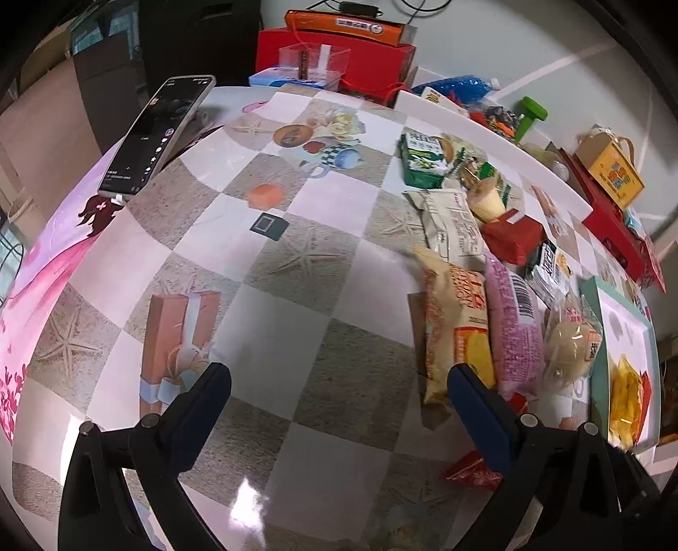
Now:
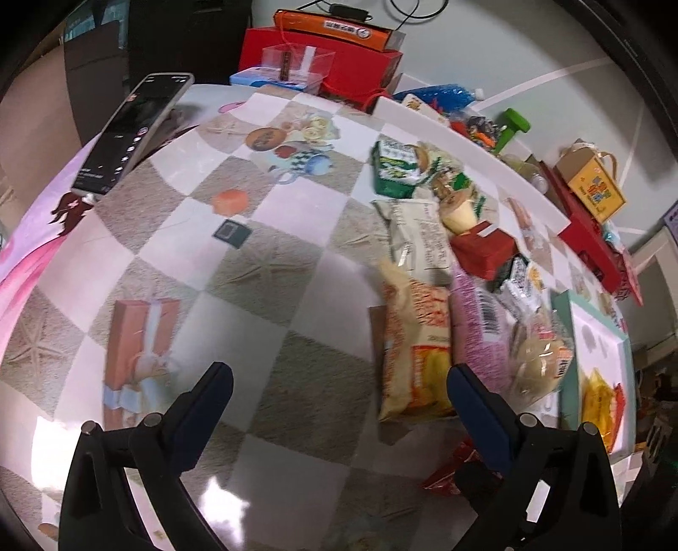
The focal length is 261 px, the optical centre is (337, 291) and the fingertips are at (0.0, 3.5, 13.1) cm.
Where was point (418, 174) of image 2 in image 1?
[445, 164]
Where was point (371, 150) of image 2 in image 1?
[398, 143]
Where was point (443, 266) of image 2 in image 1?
[476, 253]
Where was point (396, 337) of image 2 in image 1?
[437, 321]
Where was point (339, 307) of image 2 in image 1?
[379, 294]
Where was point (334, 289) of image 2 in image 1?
[373, 277]
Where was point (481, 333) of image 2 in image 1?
[516, 316]
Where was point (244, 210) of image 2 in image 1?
[279, 204]
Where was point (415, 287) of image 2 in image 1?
[454, 271]
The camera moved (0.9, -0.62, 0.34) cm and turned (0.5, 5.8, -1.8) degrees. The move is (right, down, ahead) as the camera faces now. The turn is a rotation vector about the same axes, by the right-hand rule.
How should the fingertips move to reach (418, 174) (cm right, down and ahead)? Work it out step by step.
In image 1: (445, 164)
Lens distortion: too large to triangulate
Estimated depth: about 22.3 cm
Right of the camera: about 7.7 cm
Down from the camera: about -11.2 cm
Offset = (right, down, depth) - fingertips = (7.7, -11.2, 22.3) - (0.0, 3.5, 13.1) = (7.7, -14.7, 9.2) cm
Between the fingers? no
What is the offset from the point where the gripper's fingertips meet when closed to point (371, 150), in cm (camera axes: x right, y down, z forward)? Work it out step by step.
In image 1: (398, 143)
Lens distortion: too large to triangulate
Estimated depth: about 26.0 cm
Right of the camera: about 3.8 cm
Down from the camera: about -15.8 cm
Offset = (right, down, depth) - fingertips = (3.8, -15.8, 26.0) - (0.0, 3.5, 13.1) = (3.8, -19.3, 12.9) cm
Between the fingers? no
